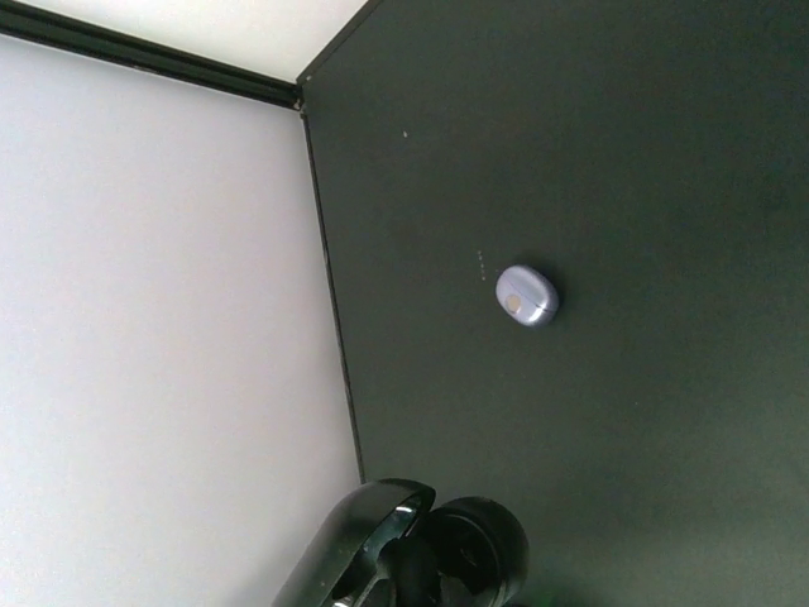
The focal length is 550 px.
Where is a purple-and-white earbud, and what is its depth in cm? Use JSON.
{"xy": [526, 292], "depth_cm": 49.5}
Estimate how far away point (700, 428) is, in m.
0.406
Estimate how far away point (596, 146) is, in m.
0.468
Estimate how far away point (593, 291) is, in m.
0.470
